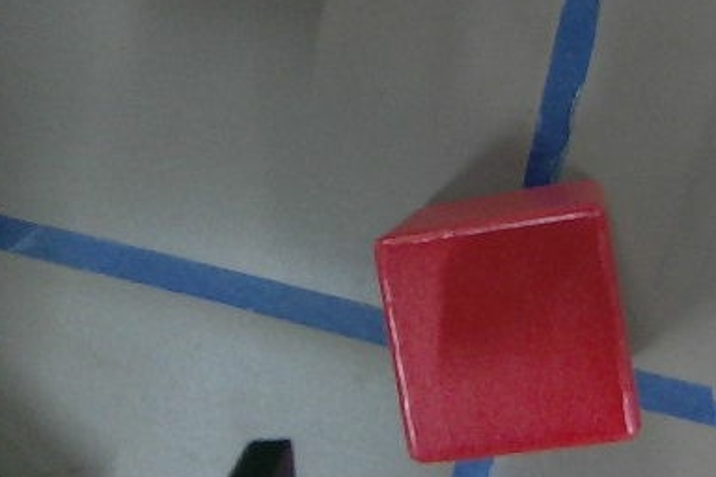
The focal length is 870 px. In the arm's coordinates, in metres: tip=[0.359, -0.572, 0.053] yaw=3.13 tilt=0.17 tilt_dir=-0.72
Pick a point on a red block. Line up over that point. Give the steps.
Red block: at (498, 286)
Where the gripper would land: (556, 429)
Error right in the picture ≈ -0.010 m
Error up in the picture ≈ 0.029 m
Picture right, in the arm's axes = (cos(yaw), sin(yaw)) = (cos(3.13), sin(3.13)) = (-1.000, 0.012)
Picture up, in the arm's axes = (-sin(yaw), cos(yaw)) = (-0.012, -1.000)
Move = error right · picture right + error up · picture up = -0.010 · (-1.000, 0.012) + 0.029 · (-0.012, -1.000) = (0.010, -0.029) m
Goal = tip + move = (0.359, -0.572) + (0.010, -0.029) = (0.369, -0.601) m
Length of the move = √(0.010² + (-0.029)²) = 0.031 m
Already lined up (within 0.02 m)? 0.031 ≥ 0.02, so no
